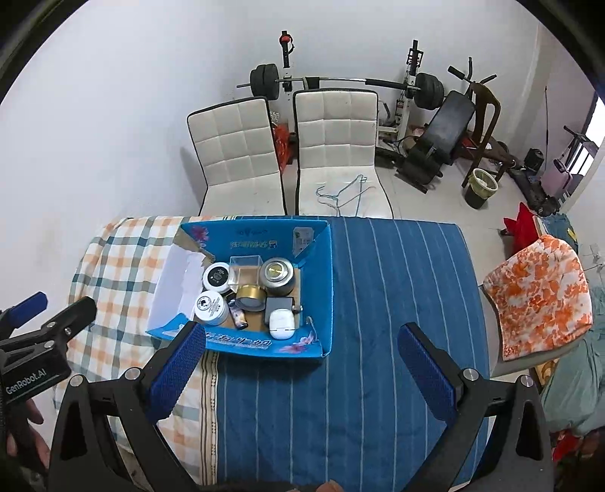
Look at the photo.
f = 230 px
Distance from camera: which is greater, the spot at pixel <438, 117> or the blue striped cloth @ <378, 303>?
the spot at pixel <438, 117>
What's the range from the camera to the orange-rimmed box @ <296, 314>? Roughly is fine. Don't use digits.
not in frame
Now determine: the spot at pixel <277, 232> or the spot at pixel <410, 109>, which is farther from the camera?
the spot at pixel <410, 109>
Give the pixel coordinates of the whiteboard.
can't see any whiteboard
distance from the spot at pixel <214, 176> to the spot at pixel <397, 177>? Roughly is fine. Don't use digits.
one hundred thirty-seven centimetres
